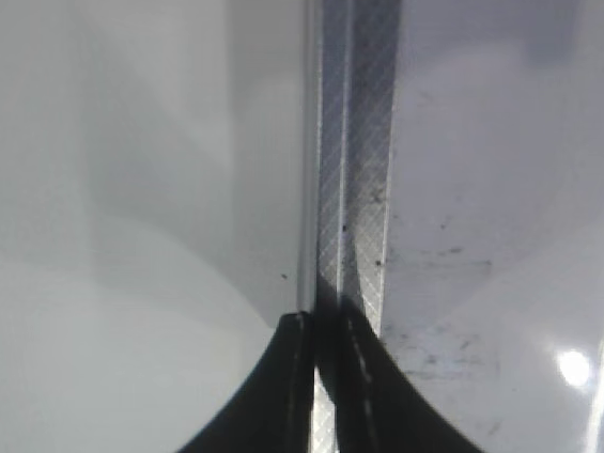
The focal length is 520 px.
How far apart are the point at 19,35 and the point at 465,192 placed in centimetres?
9.4

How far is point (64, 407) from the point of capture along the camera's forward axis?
0.405ft

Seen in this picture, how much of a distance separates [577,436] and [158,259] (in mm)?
124

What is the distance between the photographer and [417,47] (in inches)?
4.12

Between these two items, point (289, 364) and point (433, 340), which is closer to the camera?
point (289, 364)

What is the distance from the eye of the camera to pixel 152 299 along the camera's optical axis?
118 millimetres

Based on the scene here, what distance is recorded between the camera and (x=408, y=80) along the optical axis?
0.107 m

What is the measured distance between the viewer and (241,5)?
0.099 m

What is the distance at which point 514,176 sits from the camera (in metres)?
0.117

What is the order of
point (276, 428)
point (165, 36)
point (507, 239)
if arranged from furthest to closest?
point (507, 239) > point (165, 36) > point (276, 428)

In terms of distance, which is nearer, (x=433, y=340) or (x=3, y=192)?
(x=3, y=192)

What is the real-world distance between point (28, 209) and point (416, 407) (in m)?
0.082

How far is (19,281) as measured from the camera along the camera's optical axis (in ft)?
0.366

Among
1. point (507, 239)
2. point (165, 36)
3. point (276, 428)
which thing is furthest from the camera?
point (507, 239)

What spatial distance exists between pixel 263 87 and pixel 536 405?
0.358 feet

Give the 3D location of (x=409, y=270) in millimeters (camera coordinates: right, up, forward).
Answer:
(25, -10, 122)

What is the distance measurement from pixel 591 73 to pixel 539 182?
0.082 ft

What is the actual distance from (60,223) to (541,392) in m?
0.125

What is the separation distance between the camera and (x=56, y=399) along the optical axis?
0.122 meters

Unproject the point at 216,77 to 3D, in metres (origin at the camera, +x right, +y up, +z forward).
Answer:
(-0.017, 0.029, 0.103)

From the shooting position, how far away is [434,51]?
0.105 meters

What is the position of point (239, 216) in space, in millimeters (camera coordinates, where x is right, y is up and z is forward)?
(-13, 2, 114)

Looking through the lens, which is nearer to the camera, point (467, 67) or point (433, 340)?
point (467, 67)
